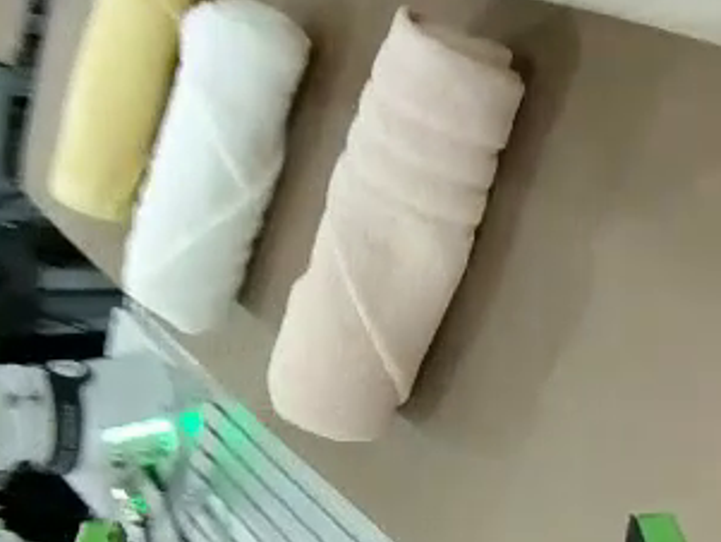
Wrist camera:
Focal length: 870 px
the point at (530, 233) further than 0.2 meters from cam Yep
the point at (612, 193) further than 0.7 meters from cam Nope
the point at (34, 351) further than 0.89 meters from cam Yep
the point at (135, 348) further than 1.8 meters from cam Nope
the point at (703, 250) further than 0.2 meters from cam Yep
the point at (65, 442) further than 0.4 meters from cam Yep
